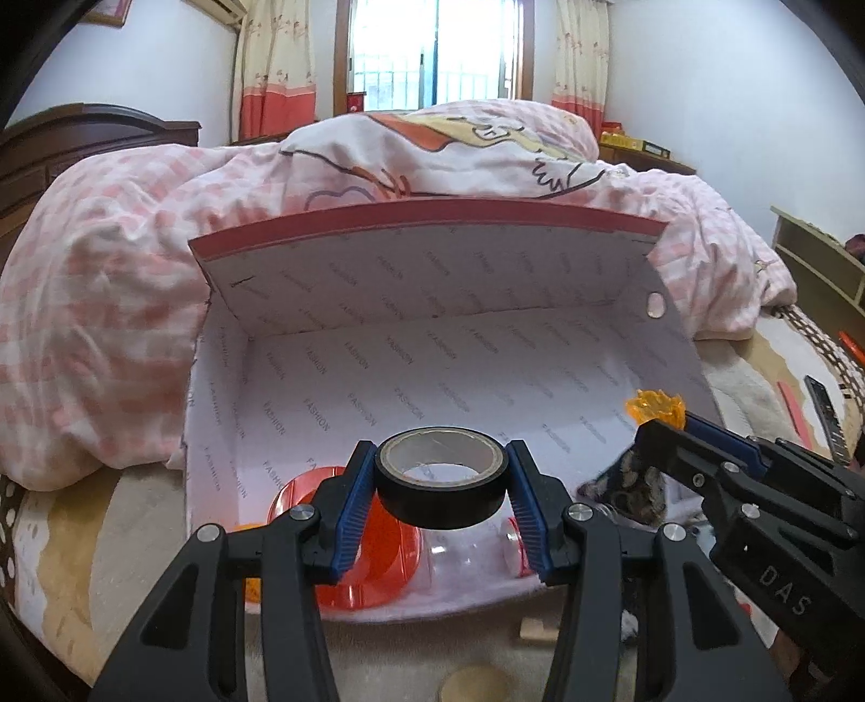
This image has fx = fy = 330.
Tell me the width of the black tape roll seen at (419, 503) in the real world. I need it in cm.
around 4.3cm
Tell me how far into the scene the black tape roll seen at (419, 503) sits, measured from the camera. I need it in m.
around 0.095m
